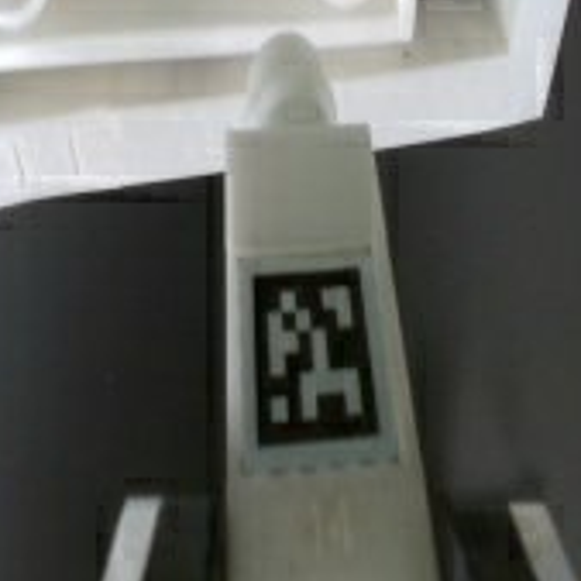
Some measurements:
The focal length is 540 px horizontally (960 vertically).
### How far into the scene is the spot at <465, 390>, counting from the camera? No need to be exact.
341 mm or so.

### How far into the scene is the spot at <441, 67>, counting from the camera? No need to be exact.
209 mm or so.

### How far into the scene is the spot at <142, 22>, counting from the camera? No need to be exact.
190 mm or so.

